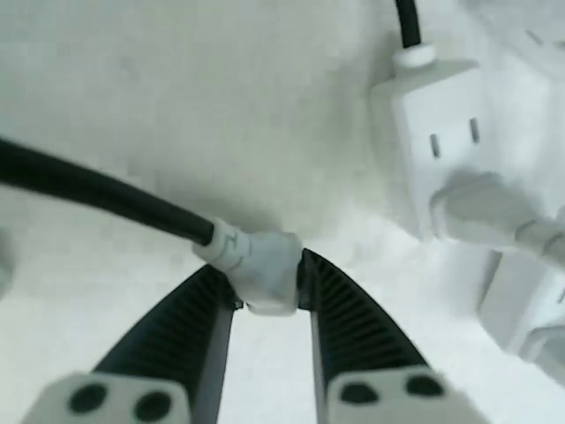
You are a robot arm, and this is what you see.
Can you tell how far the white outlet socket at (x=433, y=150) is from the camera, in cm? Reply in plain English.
The z-distance from the camera to the white outlet socket at (x=433, y=150) is 12 centimeters.
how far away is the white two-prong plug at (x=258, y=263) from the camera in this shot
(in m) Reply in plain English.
Measured from the camera, the white two-prong plug at (x=258, y=263) is 0.11 meters away.
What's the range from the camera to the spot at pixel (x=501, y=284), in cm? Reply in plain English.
The spot at pixel (x=501, y=284) is at a depth of 15 centimeters.
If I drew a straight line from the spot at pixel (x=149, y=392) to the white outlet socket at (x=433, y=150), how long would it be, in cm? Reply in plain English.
Straight-line distance, the spot at pixel (x=149, y=392) to the white outlet socket at (x=433, y=150): 10 centimeters.
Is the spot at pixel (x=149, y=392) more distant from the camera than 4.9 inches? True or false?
False.
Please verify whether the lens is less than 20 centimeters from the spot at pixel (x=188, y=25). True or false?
True.
